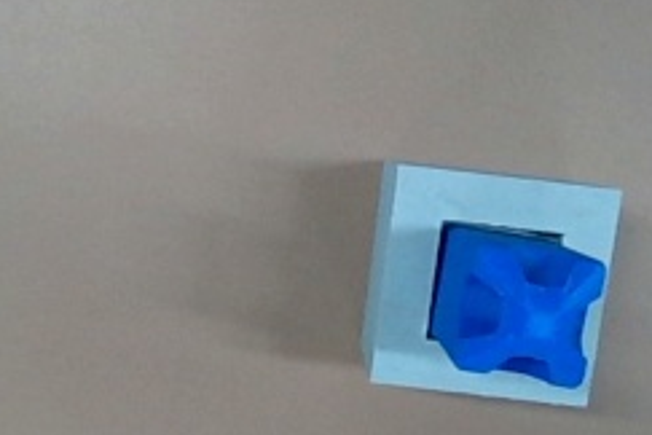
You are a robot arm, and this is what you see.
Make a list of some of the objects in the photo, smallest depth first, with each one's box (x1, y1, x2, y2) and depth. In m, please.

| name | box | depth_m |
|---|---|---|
| blue plastic knob | [429, 223, 606, 389] | 0.342 |
| light blue square box | [362, 161, 622, 408] | 0.410 |

